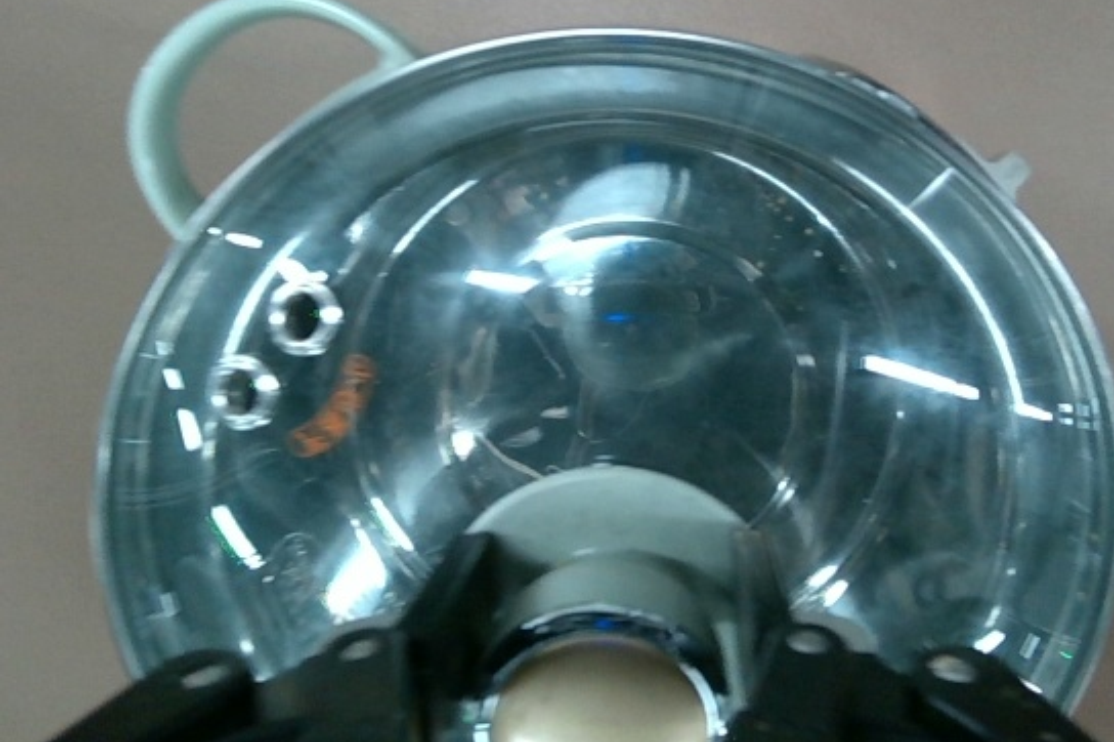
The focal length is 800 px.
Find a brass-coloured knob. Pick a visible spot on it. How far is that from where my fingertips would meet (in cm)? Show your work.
Where the fingertips would meet: pixel (611, 573), depth ≈ 16.4 cm
Brass-coloured knob: pixel (598, 706), depth ≈ 12.5 cm
Forward = object depth − fingertip depth = 12.5 − 16.4 = -3.9 cm
Right of the fingertips ≈ 0.0 cm
Down from the fingertips ≈ 0.6 cm
Distance = √(forward² + right² + down²) = √((-3.9)² + 0.0² + 0.6²) = 3.9 cm
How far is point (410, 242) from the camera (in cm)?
18.3
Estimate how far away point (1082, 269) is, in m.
0.323
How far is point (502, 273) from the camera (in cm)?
18.9
